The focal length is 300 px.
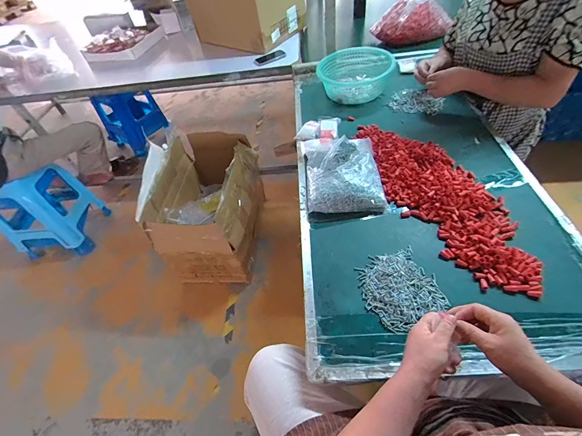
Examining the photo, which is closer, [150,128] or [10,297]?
[10,297]

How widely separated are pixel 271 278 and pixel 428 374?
1.084m

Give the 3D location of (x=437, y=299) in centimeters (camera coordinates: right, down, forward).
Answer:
(29.7, 16.5, 59.8)

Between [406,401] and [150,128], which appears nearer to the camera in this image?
[406,401]

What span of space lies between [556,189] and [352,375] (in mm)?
2208

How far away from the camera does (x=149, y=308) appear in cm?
200.7

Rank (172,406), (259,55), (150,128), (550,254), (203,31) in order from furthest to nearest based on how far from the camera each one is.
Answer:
(150,128) → (203,31) → (259,55) → (172,406) → (550,254)

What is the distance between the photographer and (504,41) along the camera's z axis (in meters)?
0.832

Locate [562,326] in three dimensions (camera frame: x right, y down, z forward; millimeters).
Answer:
(502, 200, 546)

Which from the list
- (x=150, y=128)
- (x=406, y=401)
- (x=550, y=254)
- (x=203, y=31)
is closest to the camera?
(x=406, y=401)

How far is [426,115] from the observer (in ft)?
3.274

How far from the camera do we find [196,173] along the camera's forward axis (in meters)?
1.739

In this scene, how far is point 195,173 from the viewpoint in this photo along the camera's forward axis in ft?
5.672

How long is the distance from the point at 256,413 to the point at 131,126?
2.311 meters

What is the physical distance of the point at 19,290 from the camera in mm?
1642

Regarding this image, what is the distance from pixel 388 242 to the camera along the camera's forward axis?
69.5 cm

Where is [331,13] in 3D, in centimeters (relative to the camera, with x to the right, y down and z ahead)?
(15.4, -77.0, 111.0)

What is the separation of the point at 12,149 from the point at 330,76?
1.474 meters

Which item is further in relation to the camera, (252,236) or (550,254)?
(252,236)

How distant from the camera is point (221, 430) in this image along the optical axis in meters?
1.151

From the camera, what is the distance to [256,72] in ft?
4.460

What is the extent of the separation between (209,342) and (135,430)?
405 mm

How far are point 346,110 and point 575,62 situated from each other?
64.2cm
